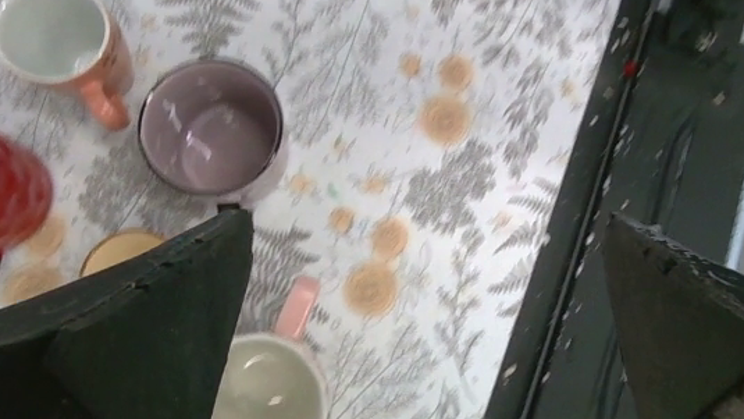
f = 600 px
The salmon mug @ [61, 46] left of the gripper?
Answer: yes
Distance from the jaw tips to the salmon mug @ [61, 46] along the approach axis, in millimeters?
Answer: 228 millimeters ahead.
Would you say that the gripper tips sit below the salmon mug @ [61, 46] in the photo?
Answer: Yes.
